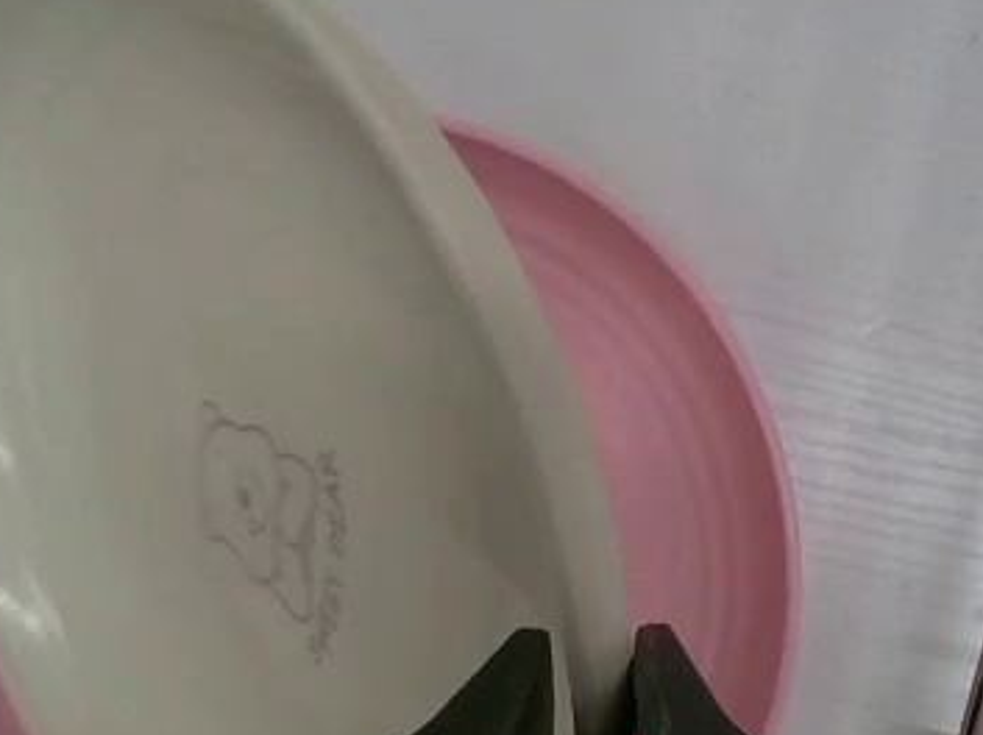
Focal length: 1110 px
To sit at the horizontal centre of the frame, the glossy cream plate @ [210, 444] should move right.
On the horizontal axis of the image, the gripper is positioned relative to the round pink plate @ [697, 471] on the left.
